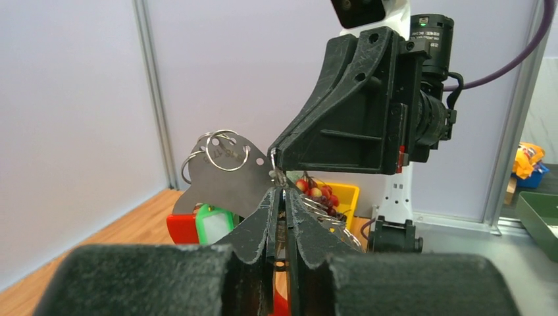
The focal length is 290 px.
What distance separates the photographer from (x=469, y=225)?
29.28 inches

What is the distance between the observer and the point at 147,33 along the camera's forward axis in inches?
35.01

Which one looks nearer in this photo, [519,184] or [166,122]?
[166,122]

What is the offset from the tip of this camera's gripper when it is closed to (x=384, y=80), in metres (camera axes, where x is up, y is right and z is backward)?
(0.071, 0.069, -0.041)

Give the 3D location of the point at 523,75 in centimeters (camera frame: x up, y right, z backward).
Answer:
(18.5, 52.0, -61.2)

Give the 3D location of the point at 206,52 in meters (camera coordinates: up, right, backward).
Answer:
(0.328, -0.234, -0.859)

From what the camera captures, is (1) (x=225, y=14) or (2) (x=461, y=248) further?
(1) (x=225, y=14)

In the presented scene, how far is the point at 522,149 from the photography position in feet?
8.637

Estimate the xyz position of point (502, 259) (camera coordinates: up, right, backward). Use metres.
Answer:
(-0.218, 0.483, -0.622)

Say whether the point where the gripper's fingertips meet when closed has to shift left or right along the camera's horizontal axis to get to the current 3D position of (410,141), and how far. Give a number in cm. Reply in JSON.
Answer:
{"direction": "right", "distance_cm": 9.0}

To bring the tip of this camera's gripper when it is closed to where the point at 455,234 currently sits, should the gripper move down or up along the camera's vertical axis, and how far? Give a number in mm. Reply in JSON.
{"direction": "down", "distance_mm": 170}

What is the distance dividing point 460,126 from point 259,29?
0.583 meters

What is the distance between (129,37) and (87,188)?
0.459 metres

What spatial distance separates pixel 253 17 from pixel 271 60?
12.3 centimetres

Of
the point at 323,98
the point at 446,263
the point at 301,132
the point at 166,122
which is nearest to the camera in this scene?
the point at 446,263

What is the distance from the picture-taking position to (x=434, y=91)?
268 millimetres

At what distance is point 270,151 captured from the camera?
16.4 centimetres

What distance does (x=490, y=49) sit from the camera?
0.624 m

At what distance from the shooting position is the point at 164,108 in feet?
3.217

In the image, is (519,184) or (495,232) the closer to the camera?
(495,232)

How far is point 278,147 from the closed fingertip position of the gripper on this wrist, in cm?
2.8

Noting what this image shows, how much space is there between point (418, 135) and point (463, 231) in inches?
24.87

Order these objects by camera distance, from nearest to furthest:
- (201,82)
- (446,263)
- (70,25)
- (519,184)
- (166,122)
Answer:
(446,263), (70,25), (201,82), (166,122), (519,184)

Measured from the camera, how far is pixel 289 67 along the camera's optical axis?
0.797 metres

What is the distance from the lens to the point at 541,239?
0.646 meters

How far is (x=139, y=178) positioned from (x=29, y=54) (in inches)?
17.21
